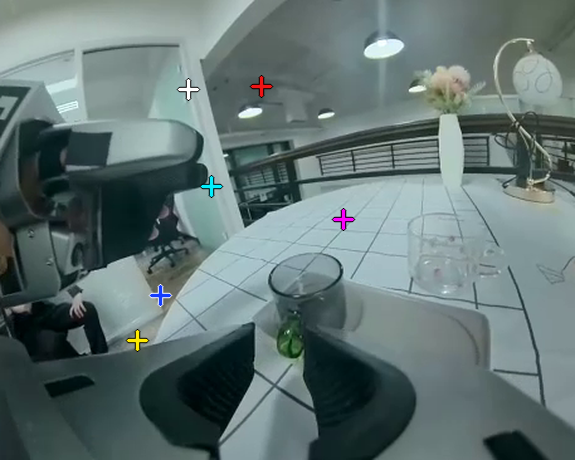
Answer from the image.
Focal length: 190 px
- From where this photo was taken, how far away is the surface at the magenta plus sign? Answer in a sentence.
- Measured from the camera, the surface at the magenta plus sign is 0.40 m away.
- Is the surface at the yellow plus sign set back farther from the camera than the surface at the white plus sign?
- no
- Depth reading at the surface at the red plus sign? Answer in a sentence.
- From where the picture was taken, the surface at the red plus sign is about 3.70 m away.
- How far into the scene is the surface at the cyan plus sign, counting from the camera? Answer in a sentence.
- The range from the camera to the surface at the cyan plus sign is 1.68 m.
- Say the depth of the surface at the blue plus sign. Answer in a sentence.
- Measured from the camera, the surface at the blue plus sign is 1.76 m away.
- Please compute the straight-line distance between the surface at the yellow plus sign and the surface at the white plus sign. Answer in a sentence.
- The straight-line distance between the surface at the yellow plus sign and the surface at the white plus sign is 2.18 m.
